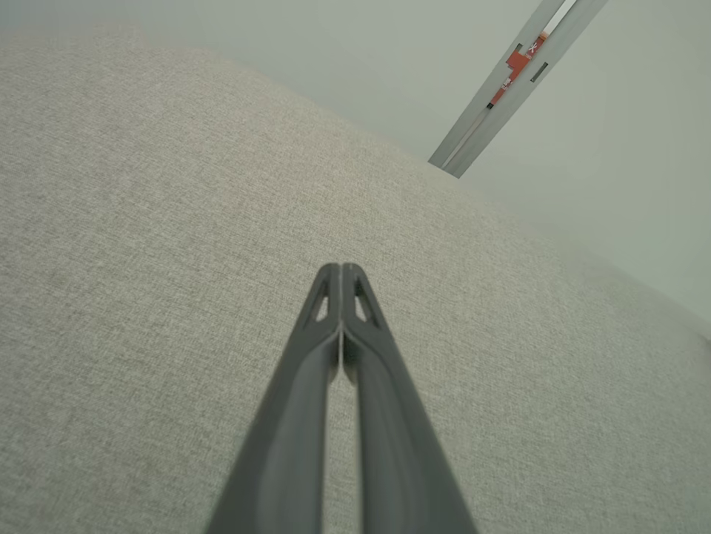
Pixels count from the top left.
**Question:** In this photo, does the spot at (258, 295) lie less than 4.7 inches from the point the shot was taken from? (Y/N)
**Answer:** N

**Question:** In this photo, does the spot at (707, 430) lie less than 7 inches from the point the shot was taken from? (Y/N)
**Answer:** N

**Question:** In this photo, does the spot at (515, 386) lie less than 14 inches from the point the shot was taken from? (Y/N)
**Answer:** Y

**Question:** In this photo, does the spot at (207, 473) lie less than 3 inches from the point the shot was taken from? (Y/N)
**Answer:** N

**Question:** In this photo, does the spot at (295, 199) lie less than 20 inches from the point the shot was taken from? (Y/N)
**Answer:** Y

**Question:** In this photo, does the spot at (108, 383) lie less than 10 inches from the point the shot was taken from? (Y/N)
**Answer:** Y

